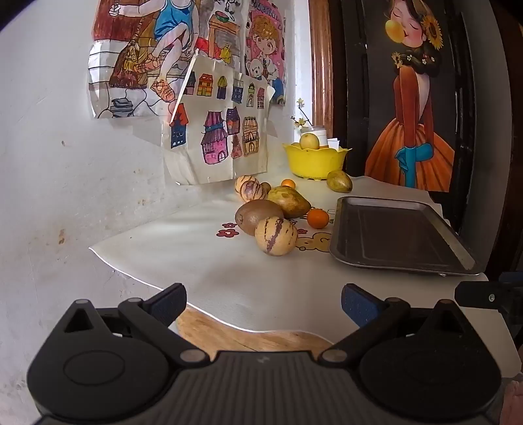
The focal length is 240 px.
Question: For a robot that picked up the empty dark metal tray at <399, 242>, which way would it carry it to reach the yellow bowl at <314, 160>, left or right in the frame?
Answer: left

Question: quick one: does the empty dark metal tray at <399, 242> move right or left to get to the green-brown mango?
Answer: left

Question: Would a robot that picked up the striped pepino melon and carried it to the green-brown mango need to move it farther from the camera or closer to the camera?
Answer: farther

Question: The striped pepino melon doesn't move. Which direction in the frame, up or down, does the yellow bowl at <314, 160> have to travel to reach it?
Answer: down

Question: Imagine someone sliding the empty dark metal tray at <399, 242> over to the striped pepino melon. Right or left, in the image?
Answer: left

